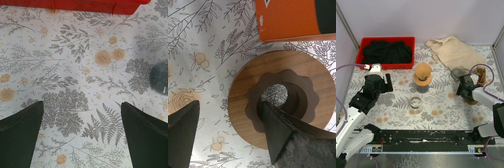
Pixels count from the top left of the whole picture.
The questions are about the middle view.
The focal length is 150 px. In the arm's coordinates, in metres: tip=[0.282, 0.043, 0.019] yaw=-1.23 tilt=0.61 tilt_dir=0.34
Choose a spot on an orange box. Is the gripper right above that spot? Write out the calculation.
Orange box: pixel (291, 17)
Going straight down, the gripper lands at: (230, 104)
Gap right in the picture ~ 0.032 m
Gap up in the picture ~ 0.070 m
Picture right, in the arm's axes = (cos(yaw), sin(yaw)) = (cos(-1.23), sin(-1.23)) = (0.334, -0.942)
Picture up, in the arm's axes = (-sin(yaw), cos(yaw)) = (0.942, 0.334)
Move = gap right * picture right + gap up * picture up = 0.032 * (0.334, -0.942) + 0.070 * (0.942, 0.334) = (0.077, -0.007) m
Goal = tip + move = (0.282, 0.043) + (0.077, -0.007) = (0.359, 0.036) m
Length of the move = sqrt(0.077**2 + (-0.007)**2) = 0.077 m
Lined up (within 0.02 m)? 0.077 >= 0.02, so no
